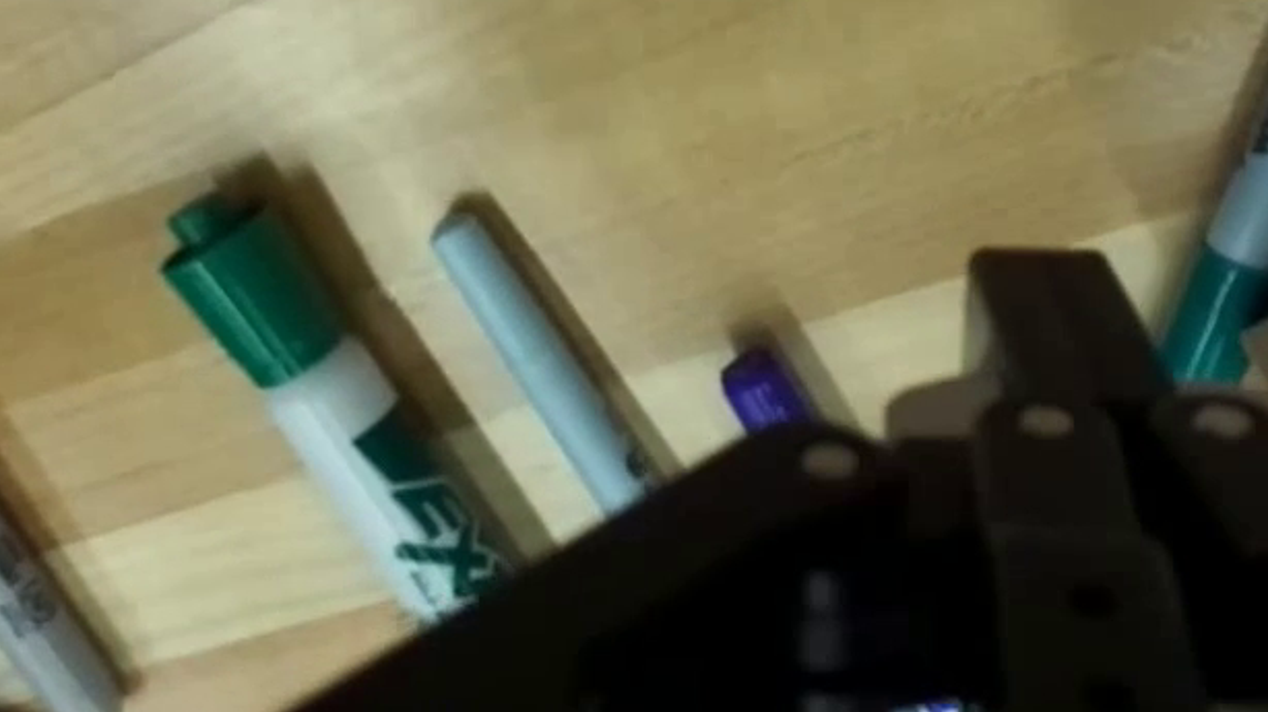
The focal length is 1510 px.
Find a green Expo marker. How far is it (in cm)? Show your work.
Position in the image: (240, 271)
Edges: (286, 434), (378, 367)
Span in the image = sqrt((378 - 286)**2 + (434 - 367)**2) = 114 px
True span ~ 1.6 cm
Distance = focal length * true span / span in the image = 1510 * 1.6 / 114 = 21.2 cm
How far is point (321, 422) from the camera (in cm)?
22.5
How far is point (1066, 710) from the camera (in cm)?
8.6
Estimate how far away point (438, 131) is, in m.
0.227
